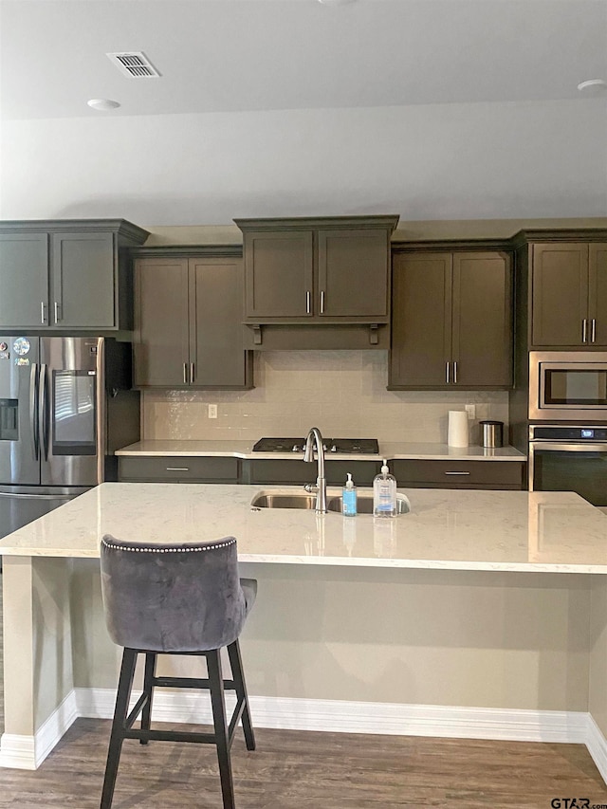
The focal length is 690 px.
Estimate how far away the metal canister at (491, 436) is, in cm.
457.4
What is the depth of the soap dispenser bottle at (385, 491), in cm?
264.3
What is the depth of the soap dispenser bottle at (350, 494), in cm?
266.6
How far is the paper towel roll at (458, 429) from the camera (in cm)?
463.3
